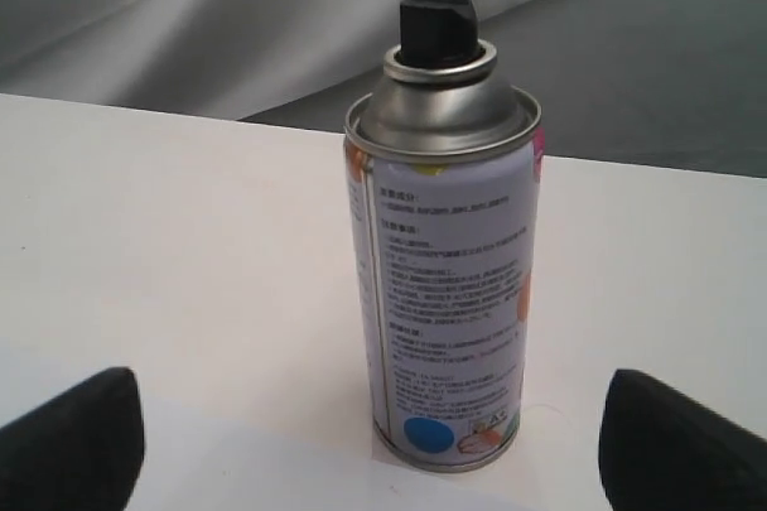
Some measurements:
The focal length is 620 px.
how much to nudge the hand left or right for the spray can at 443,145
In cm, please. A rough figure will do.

right by 2

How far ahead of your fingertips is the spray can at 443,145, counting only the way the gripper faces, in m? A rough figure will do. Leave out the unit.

0.07

